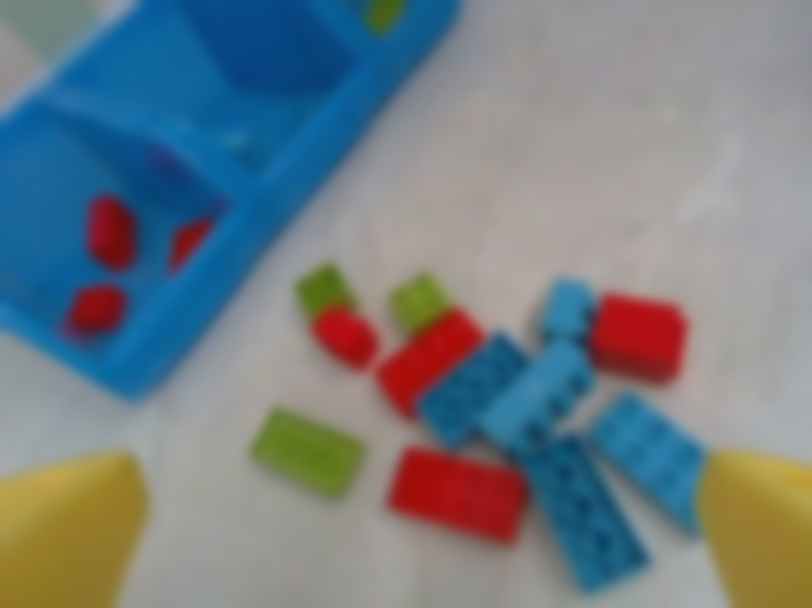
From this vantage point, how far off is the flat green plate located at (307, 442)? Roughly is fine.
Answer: Approximately 318 mm.
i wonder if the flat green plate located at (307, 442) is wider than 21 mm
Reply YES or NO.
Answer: YES.
